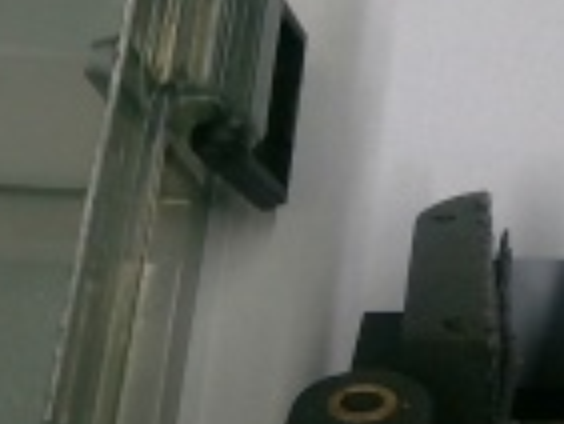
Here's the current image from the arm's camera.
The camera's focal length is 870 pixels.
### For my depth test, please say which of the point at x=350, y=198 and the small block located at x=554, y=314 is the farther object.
Comparing the point at x=350, y=198 with the small block located at x=554, y=314, the object at greater depth is the point at x=350, y=198.

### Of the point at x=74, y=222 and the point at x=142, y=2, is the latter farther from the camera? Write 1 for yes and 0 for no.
0

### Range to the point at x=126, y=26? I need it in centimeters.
The distance from the camera to the point at x=126, y=26 is 9.4 cm.

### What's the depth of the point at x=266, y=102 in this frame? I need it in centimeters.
As far as I can tell, the point at x=266, y=102 is 10.9 cm from the camera.

